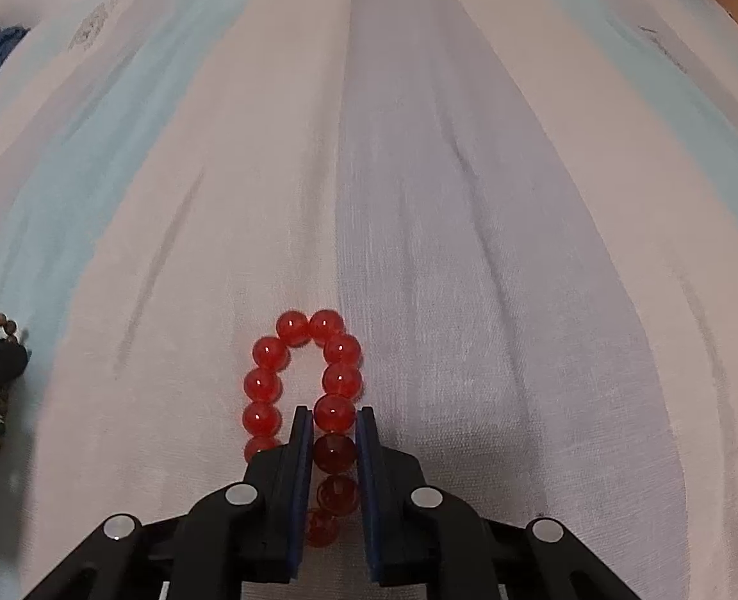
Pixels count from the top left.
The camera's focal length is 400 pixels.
1. Range to pixel (254, 437)? Measure in inches. A rough figure will do.
5
2. Range to pixel (271, 363)? Measure in inches. A rough figure will do.
6
3. Range to pixel (291, 202)? Measure in inches. A rough figure will do.
8
